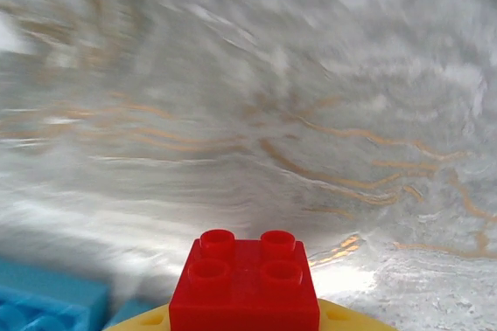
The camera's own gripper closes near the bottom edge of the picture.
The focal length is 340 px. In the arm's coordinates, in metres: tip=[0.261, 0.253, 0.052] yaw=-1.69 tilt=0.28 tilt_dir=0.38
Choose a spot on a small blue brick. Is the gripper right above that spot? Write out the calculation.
Small blue brick: at (22, 314)
Where the gripper would land: (242, 322)
Error right in the image ≈ -0.085 m
Error up in the image ≈ -0.014 m (measured parallel to the ground, though from here the point appears above the landing spot)
Image right, in the arm's axes = (cos(yaw), sin(yaw)) = (cos(-1.69), sin(-1.69)) = (-0.119, -0.993)
Image up, in the arm's axes = (-sin(yaw), cos(yaw)) = (0.993, -0.119)
Move = error right × image right + error up × image up = -0.085 × (-0.119, -0.993) + (-0.014) × (0.993, -0.119) = (-0.004, 0.086) m
New position = tip + move = (0.261, 0.253) + (-0.004, 0.086) = (0.257, 0.339) m
Distance to move = √((-0.004)² + 0.086²) = 0.086 m
Lined up (within 0.02 m)? 0.086 ≥ 0.02, so no
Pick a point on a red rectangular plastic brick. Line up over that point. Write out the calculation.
Red rectangular plastic brick: at (243, 306)
Where the gripper would land: (242, 322)
Error right in the image ≈ 0.003 m
Error up in the image ≈ 0.016 m
Image right, in the arm's axes = (cos(yaw), sin(yaw)) = (cos(-1.69), sin(-1.69)) = (-0.119, -0.993)
Image up, in the arm's axes = (-sin(yaw), cos(yaw)) = (0.993, -0.119)
Move = error right × image right + error up × image up = 0.003 × (-0.119, -0.993) + 0.016 × (0.993, -0.119) = (0.016, -0.005) m
New position = tip + move = (0.261, 0.253) + (0.016, -0.005) = (0.277, 0.248) m
Distance to move = √(0.016² + (-0.005)²) = 0.017 m
Already lined up (within 0.02 m)? 0.017 < 0.02, so yes
